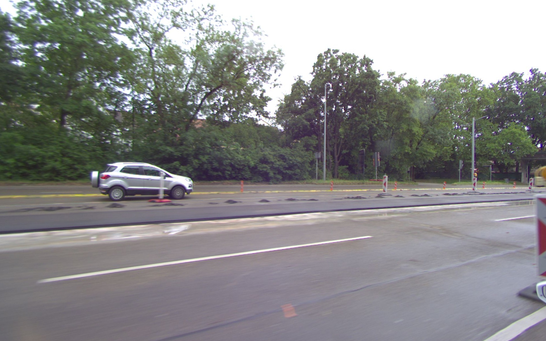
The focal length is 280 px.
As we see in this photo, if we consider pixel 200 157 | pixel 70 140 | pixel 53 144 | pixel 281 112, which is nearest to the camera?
pixel 53 144

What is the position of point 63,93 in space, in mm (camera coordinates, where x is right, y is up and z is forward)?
(-15907, 5610, 21730)

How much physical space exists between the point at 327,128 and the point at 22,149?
29.8m

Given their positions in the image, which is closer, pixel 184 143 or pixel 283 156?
pixel 184 143

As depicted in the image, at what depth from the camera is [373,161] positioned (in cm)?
3419

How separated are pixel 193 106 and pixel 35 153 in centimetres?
1118

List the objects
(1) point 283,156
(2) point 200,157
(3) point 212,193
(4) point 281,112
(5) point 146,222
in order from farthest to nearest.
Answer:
(4) point 281,112 > (1) point 283,156 > (2) point 200,157 > (3) point 212,193 > (5) point 146,222

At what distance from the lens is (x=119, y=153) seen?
22172mm

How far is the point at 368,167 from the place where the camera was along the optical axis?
35.8 meters

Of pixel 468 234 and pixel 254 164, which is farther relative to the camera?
pixel 254 164

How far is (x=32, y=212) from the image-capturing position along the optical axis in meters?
8.46

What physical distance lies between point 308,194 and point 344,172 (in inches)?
738

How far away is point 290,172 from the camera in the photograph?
94.5 feet

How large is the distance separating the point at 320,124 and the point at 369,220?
2439 centimetres

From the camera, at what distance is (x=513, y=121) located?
5958 centimetres

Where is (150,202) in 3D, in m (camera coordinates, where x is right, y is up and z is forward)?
(-4.79, -1.21, 11.15)

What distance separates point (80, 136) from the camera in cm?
2059

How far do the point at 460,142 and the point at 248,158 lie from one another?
47.2 m

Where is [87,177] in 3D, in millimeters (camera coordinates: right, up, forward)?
(-7551, -262, 11610)

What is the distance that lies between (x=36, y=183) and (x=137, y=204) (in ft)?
40.3

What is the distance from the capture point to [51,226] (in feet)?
22.8

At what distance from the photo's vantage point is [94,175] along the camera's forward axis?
11731 mm

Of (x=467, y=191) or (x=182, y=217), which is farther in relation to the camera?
(x=467, y=191)
